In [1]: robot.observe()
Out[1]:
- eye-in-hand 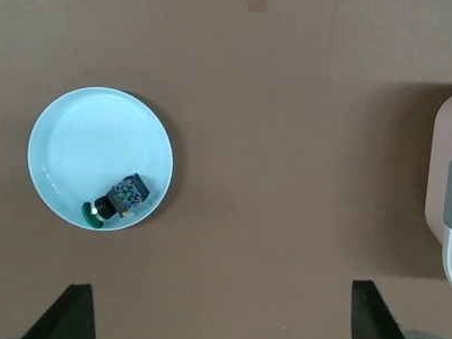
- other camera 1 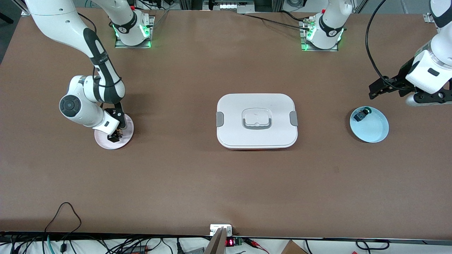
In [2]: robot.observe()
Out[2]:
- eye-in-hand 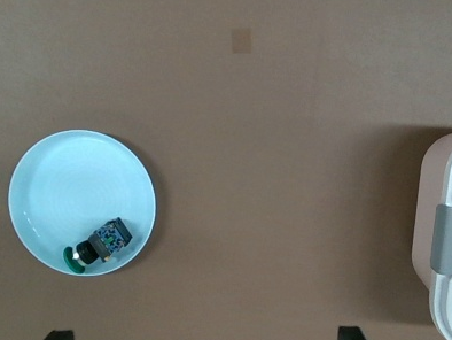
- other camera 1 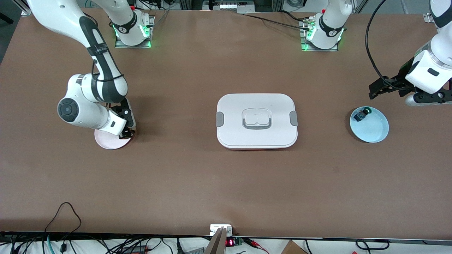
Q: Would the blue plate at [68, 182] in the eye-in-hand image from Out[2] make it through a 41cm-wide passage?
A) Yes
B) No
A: A
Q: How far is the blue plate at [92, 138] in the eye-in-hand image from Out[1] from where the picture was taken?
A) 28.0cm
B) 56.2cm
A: B
